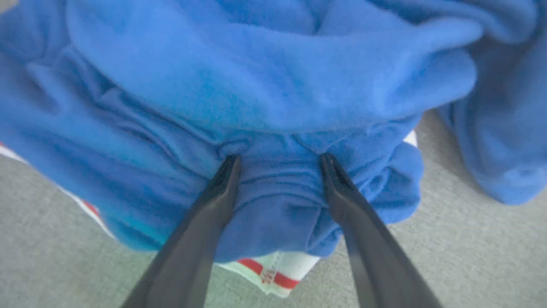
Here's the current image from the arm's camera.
What is the distance between the camera and pixel column 114, row 138?
Answer:
0.093m
Tell me the distance from the viewpoint to pixel column 360, row 180.
Answer:
0.099m
Tell me the depth offset from pixel column 262, row 98 to pixel column 435, row 158.
Answer:
0.035m
